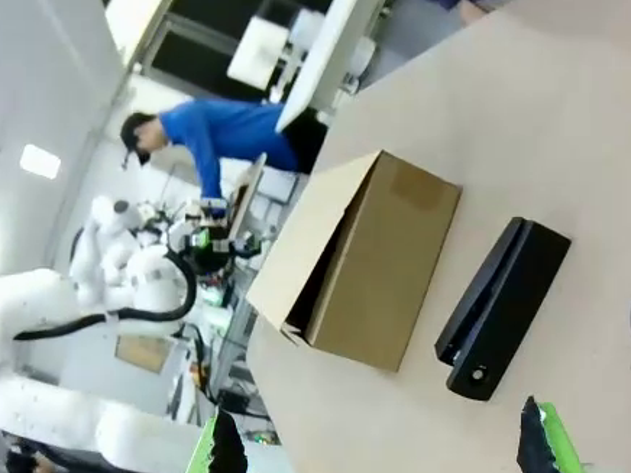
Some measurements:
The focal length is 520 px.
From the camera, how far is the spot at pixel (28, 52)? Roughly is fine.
122 in
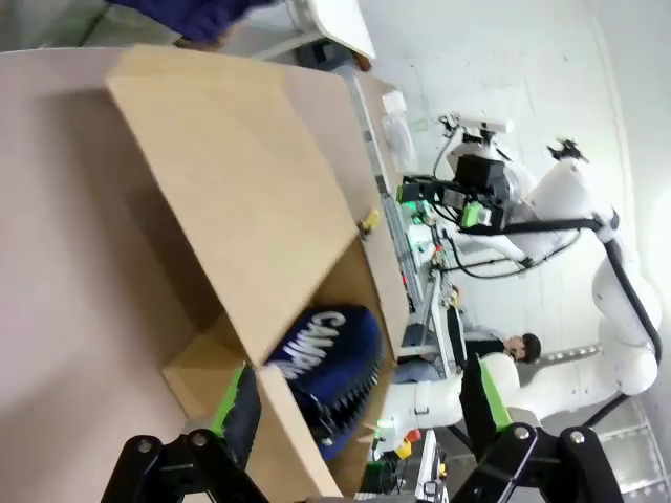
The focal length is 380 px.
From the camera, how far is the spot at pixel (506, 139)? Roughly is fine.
111 in
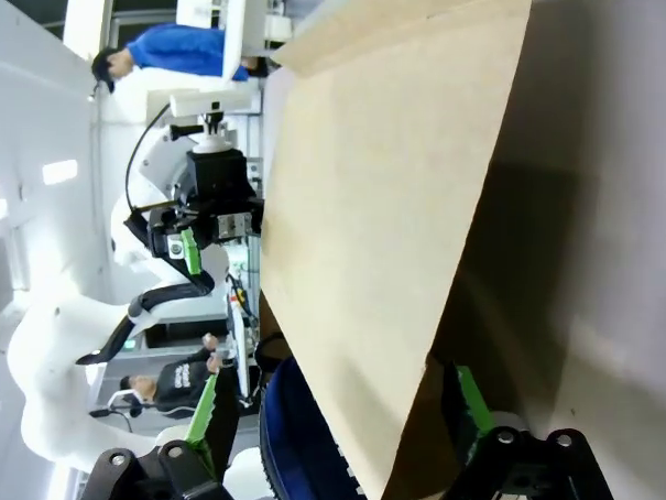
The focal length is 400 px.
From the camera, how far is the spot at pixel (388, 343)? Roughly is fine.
5 in
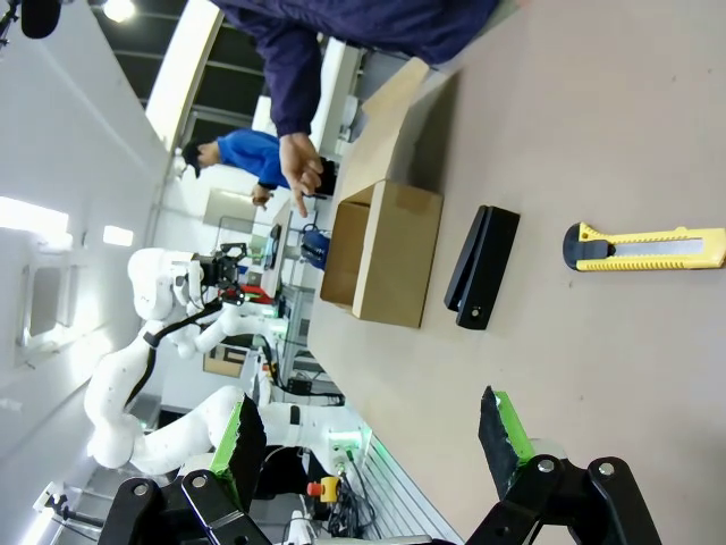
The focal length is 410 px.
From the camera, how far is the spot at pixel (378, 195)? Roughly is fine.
21 in
